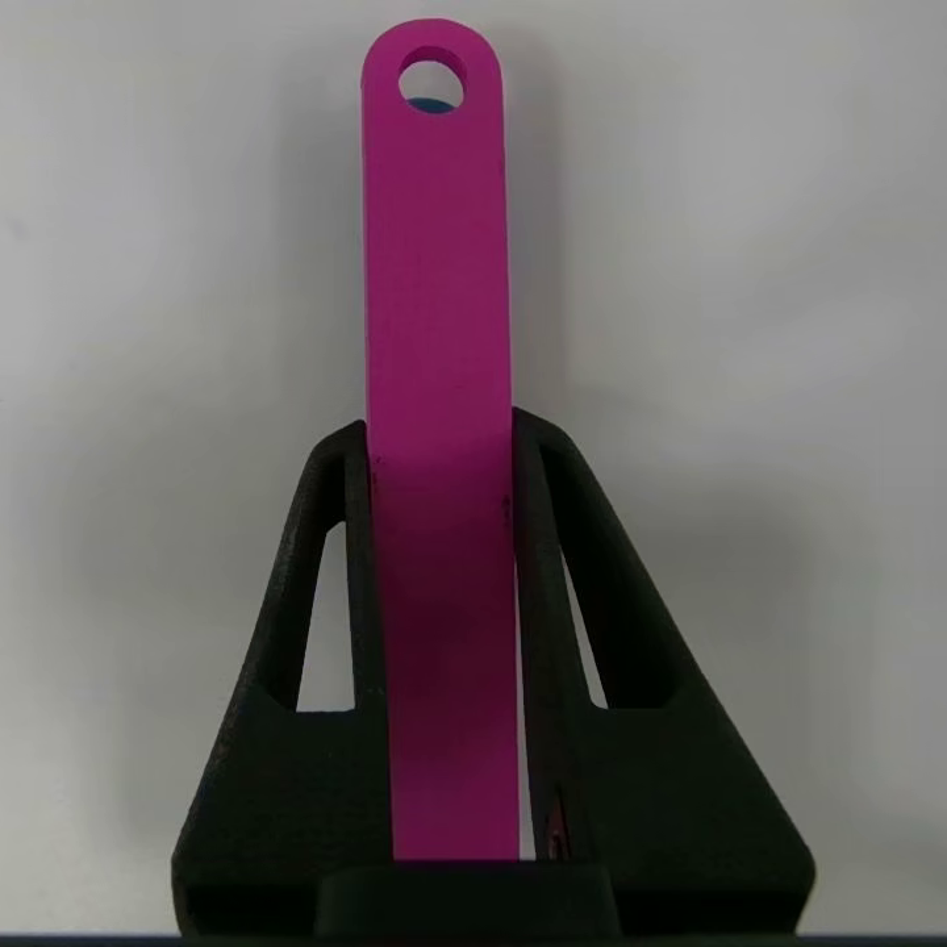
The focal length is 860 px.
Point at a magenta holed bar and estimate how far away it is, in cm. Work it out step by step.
Pixel: (436, 330)
Edge pixels: (367, 440), (510, 437)
Apparent size = sqrt((510 - 367)**2 + (440 - 437)**2) = 143 px
Actual size ~ 2.0 cm
Distance = focal length * actual size / apparent size = 860 * 2.0 / 143 = 12.0 cm
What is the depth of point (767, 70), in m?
0.14
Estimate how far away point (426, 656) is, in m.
0.12
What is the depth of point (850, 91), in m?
0.14
